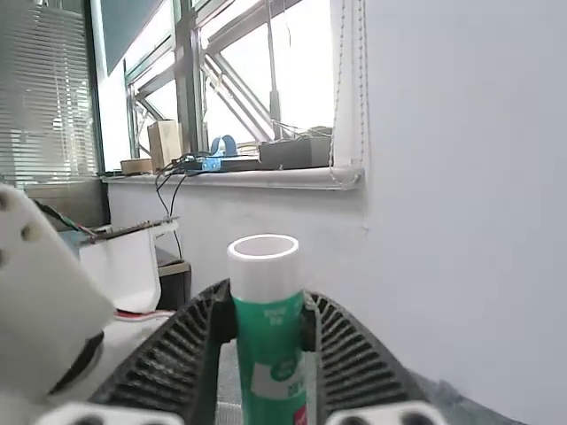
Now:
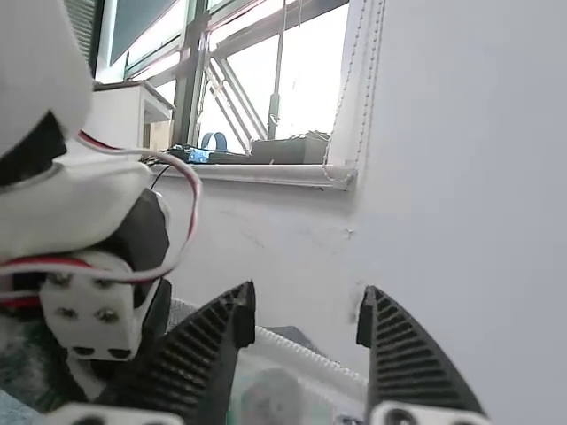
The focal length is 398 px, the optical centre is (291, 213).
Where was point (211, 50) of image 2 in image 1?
[203, 46]
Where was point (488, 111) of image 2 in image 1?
[480, 103]
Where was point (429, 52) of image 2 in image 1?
[414, 46]
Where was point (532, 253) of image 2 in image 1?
[539, 241]
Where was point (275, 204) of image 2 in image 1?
[291, 207]
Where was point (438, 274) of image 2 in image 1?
[454, 266]
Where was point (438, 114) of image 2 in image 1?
[432, 110]
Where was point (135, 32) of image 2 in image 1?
[127, 38]
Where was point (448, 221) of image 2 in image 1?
[456, 215]
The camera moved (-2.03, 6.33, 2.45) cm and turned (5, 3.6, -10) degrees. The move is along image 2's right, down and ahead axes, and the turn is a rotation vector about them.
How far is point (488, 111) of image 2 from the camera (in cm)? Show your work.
In image 1: (480, 103)
Lens distortion: small
Corrected for the turn = (480, 103) rotated by (-5, -3.6, 10) degrees = (460, 173)
Disparity in y = 173 - 111 = 62 px
Pixels from centre = 173 - 213 = -40 px
Depth = (focal length · move down - pixels from centre · move ahead) / disparity = (398 · 6.33 - (-40) · 2.45) / 62 = (2519.34 - (-98)) / 62 = 2617.34 / 62 = 42.2 cm
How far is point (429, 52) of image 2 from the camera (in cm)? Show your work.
In image 1: (414, 46)
Lens distortion: small
Corrected for the turn = (414, 46) rotated by (-5, -3.6, 10) degrees = (407, 108)
Disparity in y = 108 - 52 = 56 px
Pixels from centre = 108 - 213 = -105 px
Depth = (focal length · move down - pixels from centre · move ahead) / disparity = (398 · 6.33 - (-105) · 2.45) / 56 = (2519.34 - (-257.25)) / 56 = 2776.59 / 56 = 49.6 cm
